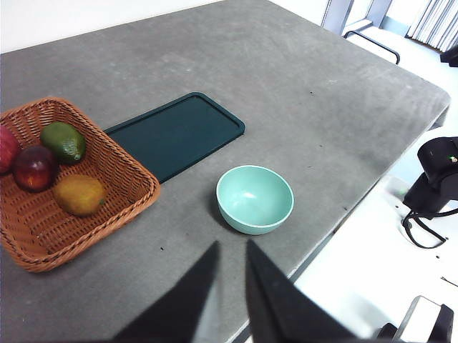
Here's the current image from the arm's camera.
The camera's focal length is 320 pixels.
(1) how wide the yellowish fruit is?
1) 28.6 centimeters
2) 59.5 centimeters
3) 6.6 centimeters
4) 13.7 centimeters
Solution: 3) 6.6 centimeters
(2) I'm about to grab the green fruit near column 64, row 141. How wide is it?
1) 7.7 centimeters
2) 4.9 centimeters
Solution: 2) 4.9 centimeters
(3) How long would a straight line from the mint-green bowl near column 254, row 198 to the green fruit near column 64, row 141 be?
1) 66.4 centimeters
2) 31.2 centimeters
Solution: 2) 31.2 centimeters
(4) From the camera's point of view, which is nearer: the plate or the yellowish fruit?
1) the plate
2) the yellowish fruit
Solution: 2) the yellowish fruit
